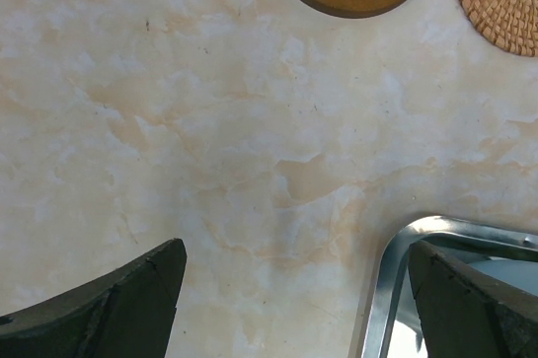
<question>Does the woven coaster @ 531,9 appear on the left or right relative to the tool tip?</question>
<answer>Right.</answer>
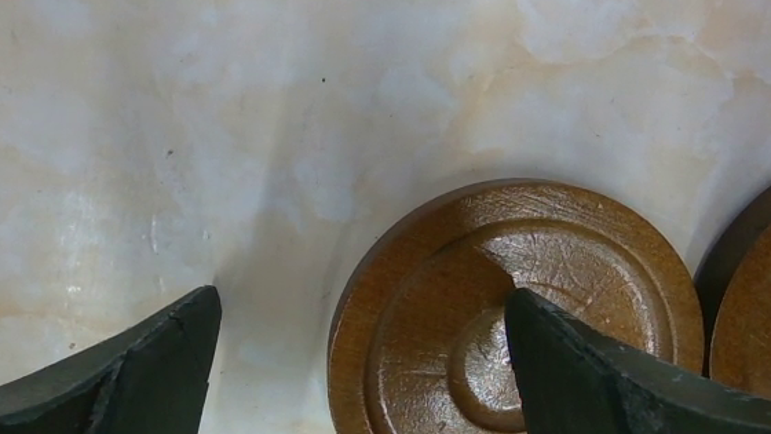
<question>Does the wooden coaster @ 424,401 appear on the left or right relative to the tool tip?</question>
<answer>Right.</answer>
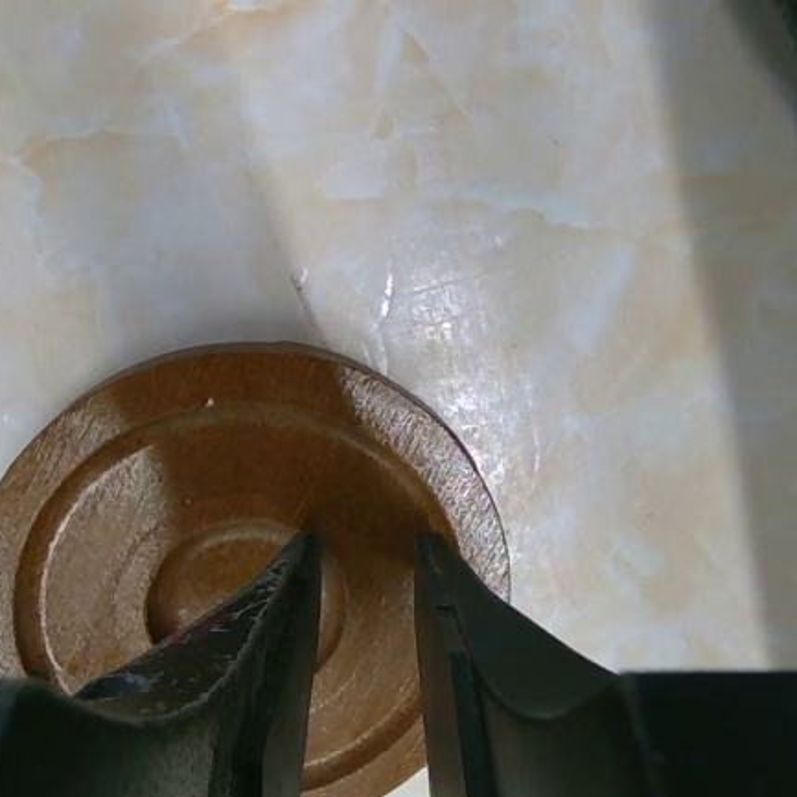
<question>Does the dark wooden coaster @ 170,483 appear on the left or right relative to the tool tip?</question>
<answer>Left.</answer>
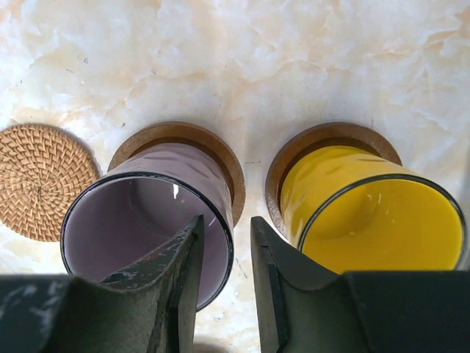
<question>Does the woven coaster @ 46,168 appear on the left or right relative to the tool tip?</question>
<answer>Left.</answer>
